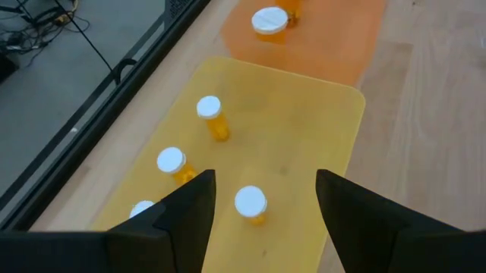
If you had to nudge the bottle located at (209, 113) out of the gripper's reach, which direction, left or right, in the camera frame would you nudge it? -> left
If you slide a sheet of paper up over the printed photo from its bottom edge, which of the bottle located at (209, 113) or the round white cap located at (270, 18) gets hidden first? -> the bottle
